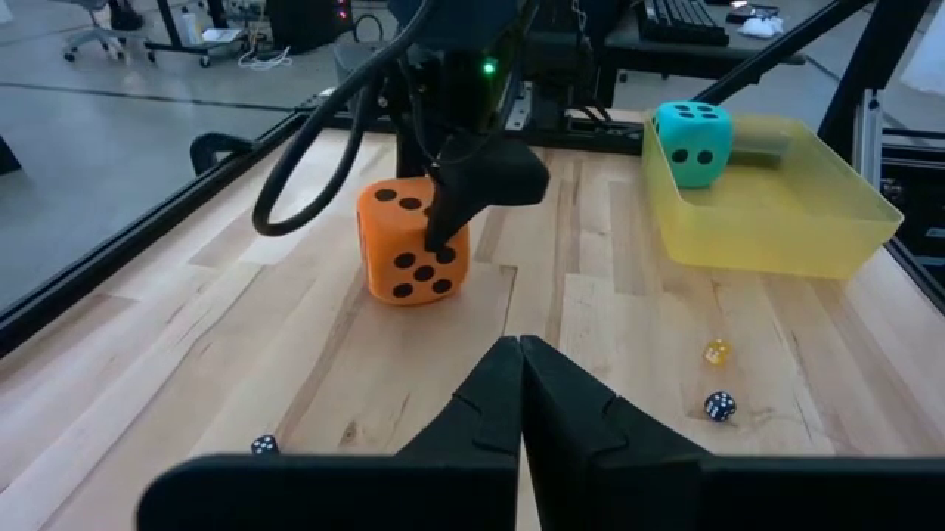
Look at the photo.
### Left or right of the gripper: the translucent yellow bin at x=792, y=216?
Right

### how far ahead along the gripper direction is the orange-red die at x=415, y=275
I need it in centimeters.
About 25.7 cm

### From where this photo was taken, how far away is the translucent yellow bin? I need it in centimeters.
About 40.5 cm

### Is the target, the orange-red die at x=415, y=275, left or right of where the fingers are?
Left

